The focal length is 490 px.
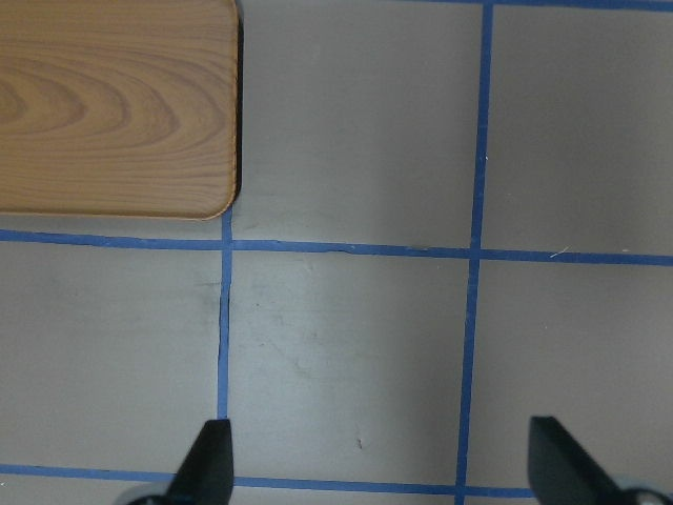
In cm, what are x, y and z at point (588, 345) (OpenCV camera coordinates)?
(24.3, 9.2, 47.7)

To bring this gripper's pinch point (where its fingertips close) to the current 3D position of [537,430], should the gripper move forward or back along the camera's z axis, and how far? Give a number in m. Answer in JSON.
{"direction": "back", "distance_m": 0.021}

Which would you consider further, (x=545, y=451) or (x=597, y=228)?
(x=597, y=228)

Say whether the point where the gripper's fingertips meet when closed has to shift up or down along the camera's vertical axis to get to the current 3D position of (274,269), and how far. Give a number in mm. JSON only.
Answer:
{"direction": "up", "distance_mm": 41}

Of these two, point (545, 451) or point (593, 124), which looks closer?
point (545, 451)

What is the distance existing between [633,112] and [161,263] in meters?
0.475

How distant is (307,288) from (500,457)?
0.840ft

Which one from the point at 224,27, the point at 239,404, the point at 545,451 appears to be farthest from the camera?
the point at 239,404

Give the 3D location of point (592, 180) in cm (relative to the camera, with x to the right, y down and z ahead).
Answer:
(24.1, -6.8, 46.5)

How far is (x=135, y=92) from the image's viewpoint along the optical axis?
0.460 meters

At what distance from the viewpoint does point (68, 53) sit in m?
0.458

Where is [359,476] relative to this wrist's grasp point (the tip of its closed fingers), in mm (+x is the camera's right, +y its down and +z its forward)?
(6, 167, 328)

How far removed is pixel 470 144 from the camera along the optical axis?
464mm

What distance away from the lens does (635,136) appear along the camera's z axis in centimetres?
46.2

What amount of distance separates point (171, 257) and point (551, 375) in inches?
15.35

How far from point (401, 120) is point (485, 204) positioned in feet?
0.374

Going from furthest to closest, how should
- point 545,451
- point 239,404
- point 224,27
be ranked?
point 239,404 → point 224,27 → point 545,451

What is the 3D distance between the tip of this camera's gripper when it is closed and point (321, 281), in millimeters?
316

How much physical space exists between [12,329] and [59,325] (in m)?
0.048

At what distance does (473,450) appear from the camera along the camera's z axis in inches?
19.12

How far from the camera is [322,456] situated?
1.598 ft

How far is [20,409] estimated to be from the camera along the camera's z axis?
19.13 inches

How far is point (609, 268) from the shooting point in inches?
18.55

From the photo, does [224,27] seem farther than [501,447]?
No

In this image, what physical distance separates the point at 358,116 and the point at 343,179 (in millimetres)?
61

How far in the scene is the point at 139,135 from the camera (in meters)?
0.462

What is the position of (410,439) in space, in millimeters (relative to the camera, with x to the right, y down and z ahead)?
(69, 187, 485)
